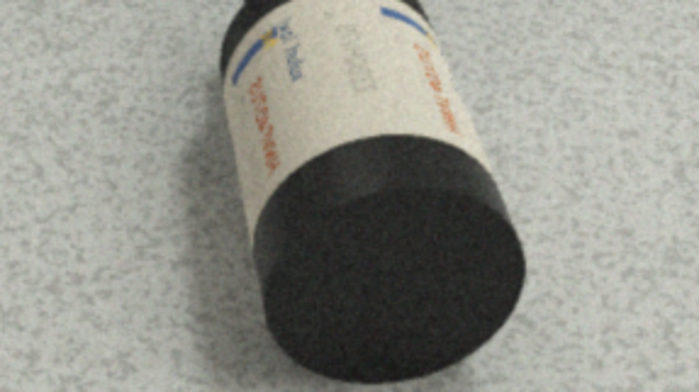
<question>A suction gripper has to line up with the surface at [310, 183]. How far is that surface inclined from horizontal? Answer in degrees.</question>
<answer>about 40 degrees</answer>
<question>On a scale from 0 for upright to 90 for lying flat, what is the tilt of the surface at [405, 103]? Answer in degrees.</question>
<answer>about 78 degrees</answer>
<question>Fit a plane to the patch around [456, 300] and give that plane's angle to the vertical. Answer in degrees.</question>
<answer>about 0 degrees</answer>
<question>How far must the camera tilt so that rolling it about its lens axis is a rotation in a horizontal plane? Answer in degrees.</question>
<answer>about 51 degrees</answer>
